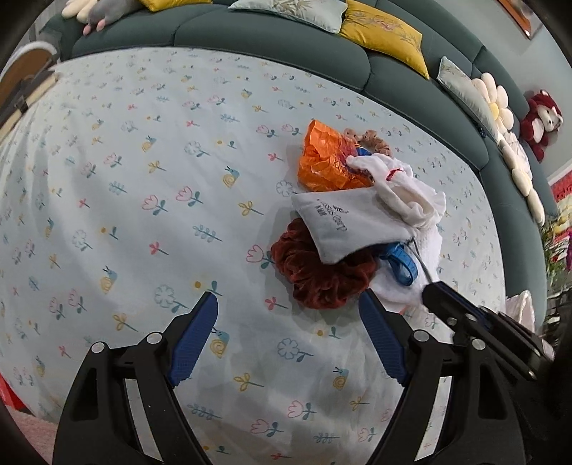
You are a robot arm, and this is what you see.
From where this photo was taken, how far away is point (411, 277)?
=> It's about 14.0 centimetres away.
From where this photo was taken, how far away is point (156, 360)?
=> It's about 6.0 centimetres away.
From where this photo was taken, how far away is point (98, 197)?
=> It's about 14.5 centimetres away.
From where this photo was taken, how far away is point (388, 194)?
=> It's about 16.2 centimetres away.
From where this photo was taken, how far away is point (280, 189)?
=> It's about 19.8 centimetres away.
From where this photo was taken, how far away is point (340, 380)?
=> It's about 14.6 centimetres away.
